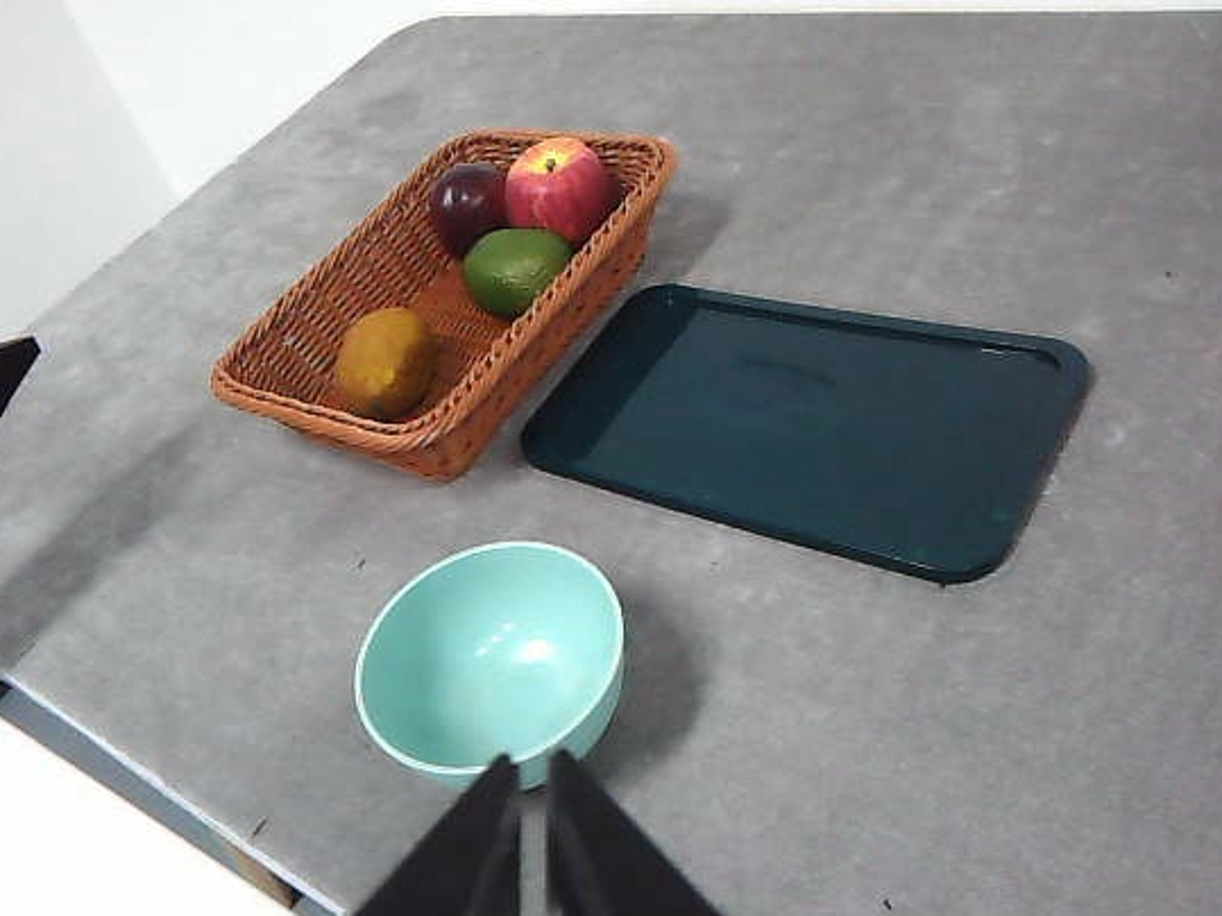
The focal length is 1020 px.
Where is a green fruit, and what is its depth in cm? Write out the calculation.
Location: (513, 266)
Edge pixels: (477, 302), (544, 229)
Apparent size = √((544 - 477)² + (302 - 229)²) = 99 px
True size ≈ 6.1 cm
Distance = focal length · true size / apparent size = 1020 · 6.1 / 99 = 62.8 cm
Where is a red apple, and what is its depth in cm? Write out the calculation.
Location: (558, 182)
Edge pixels: (508, 171), (612, 203)
Apparent size = √((612 - 508)² + (203 - 171)²) = 109 px
True size ≈ 7.0 cm
Distance = focal length · true size / apparent size = 1020 · 7.0 / 109 = 65.5 cm
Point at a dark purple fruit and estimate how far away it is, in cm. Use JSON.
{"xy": [468, 198], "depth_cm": 67.5}
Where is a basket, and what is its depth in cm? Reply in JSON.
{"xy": [391, 261], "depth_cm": 70.3}
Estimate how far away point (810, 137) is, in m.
0.728
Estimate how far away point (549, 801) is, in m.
0.111
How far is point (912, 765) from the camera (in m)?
0.406
